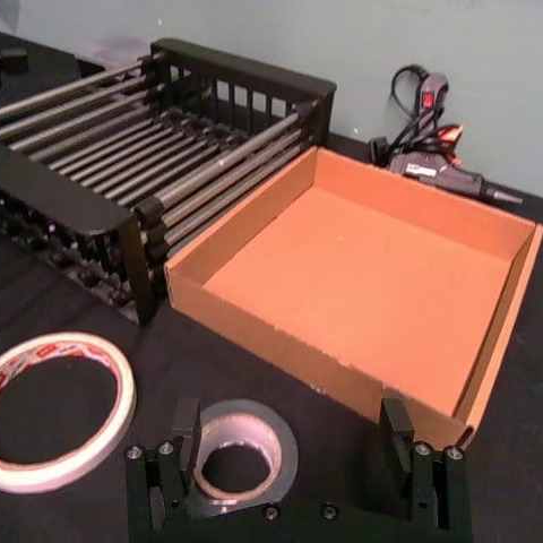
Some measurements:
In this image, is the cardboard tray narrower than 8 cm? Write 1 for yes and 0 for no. 0
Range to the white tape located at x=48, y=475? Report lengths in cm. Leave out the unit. 21.6
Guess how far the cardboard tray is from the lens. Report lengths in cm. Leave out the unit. 33.8
